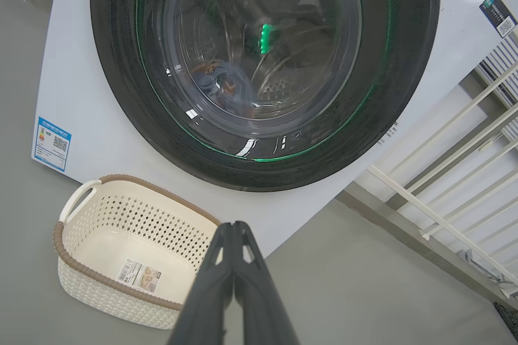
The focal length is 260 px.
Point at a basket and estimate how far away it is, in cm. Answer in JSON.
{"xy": [132, 238], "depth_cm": 56.7}
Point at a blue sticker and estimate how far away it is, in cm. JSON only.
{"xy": [52, 141], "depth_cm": 51.4}
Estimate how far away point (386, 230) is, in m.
1.553
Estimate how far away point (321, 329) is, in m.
0.688
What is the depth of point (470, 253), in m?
1.789
